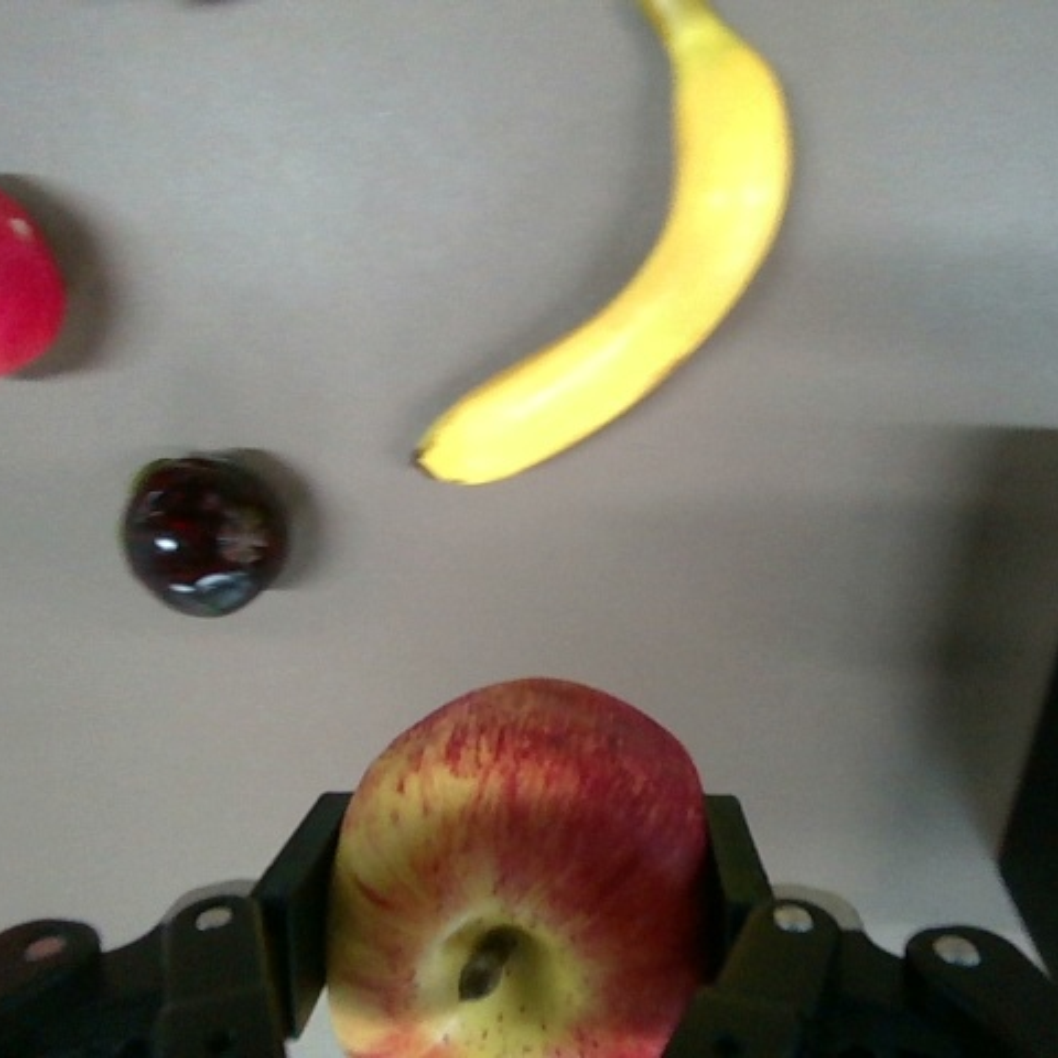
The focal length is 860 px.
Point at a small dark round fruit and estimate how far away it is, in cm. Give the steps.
Position in the image: (203, 519)
Opposite edges: (204, 457), (204, 616)
Apparent size = 616 - 457 = 159 px
True size ≈ 6.0 cm
Depth = focal length · true size / apparent size = 860 · 6.0 / 159 = 32.5 cm
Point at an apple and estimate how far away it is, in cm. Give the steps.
Position in the image: (521, 865)
Opposite edges: (336, 868), (706, 868)
Apparent size = 706 - 336 = 370 px
True size ≈ 5.7 cm
Depth = focal length · true size / apparent size = 860 · 5.7 / 370 = 13.2 cm
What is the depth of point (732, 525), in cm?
35.7
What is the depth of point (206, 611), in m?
0.33
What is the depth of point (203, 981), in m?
0.10
